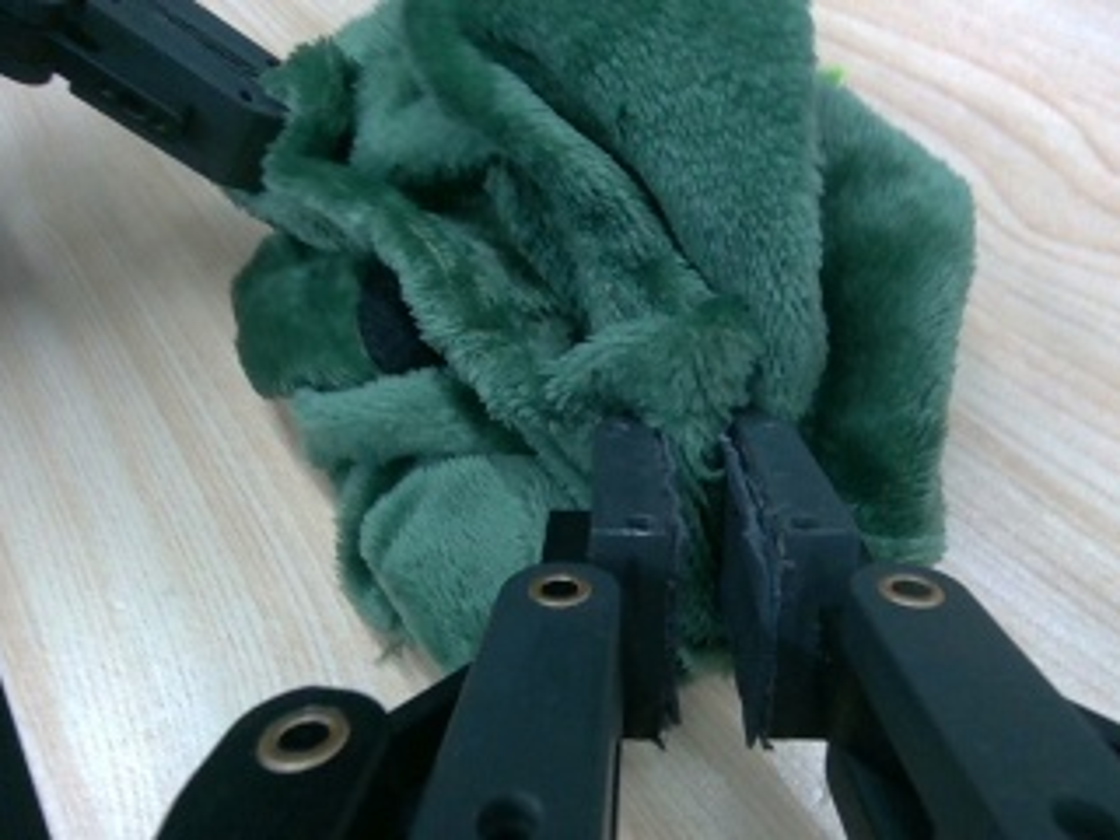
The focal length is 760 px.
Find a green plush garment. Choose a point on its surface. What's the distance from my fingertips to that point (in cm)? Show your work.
Where the fingertips would meet: at (681, 463), depth ≈ 11.2 cm
Green plush garment: at (666, 243), depth ≈ 10.2 cm
Forward = object depth - fingertip depth = 10.2 - 11.2 = -1.0 cm
Right of the fingertips ≈ -0.3 cm
Down from the fingertips ≈ -3.0 cm
Total distance = √(forward² + right² + down²) = √((-1.0)² + (-0.3)² + (-3.0)²) = 3.2 cm
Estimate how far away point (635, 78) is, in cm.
9.7
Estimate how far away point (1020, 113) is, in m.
0.18
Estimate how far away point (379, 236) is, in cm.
11.4
